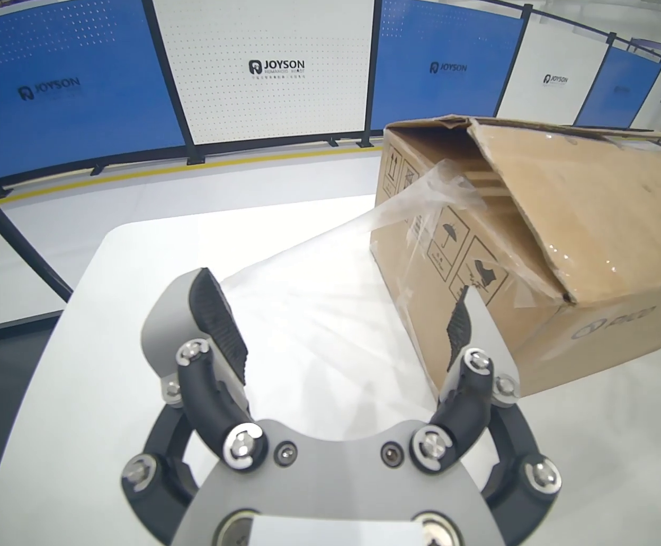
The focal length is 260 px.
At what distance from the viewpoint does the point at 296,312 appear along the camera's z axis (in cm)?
29.6

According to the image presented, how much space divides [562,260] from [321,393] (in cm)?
20.6

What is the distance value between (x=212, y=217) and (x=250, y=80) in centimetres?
207.5

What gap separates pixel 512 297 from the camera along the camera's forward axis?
0.129m

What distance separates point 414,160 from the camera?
0.206 m

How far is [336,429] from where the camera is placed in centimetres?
21.1

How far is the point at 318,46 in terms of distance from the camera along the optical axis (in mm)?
1904

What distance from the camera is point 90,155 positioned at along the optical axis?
1.895 m

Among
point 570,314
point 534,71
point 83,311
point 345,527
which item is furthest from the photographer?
point 534,71

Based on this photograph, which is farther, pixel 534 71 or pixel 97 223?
pixel 534 71

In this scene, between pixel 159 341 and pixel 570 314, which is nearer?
pixel 159 341

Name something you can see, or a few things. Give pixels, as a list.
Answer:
- box (577, 207)

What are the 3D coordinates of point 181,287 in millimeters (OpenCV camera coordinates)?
(-56, 5, 94)

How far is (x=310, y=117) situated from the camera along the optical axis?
2206 mm

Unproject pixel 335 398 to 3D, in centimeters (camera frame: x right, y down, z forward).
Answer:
(0.4, 11.5, 22.8)

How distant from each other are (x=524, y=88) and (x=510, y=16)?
724mm

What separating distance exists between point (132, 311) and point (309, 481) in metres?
0.339

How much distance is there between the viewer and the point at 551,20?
6.806 ft
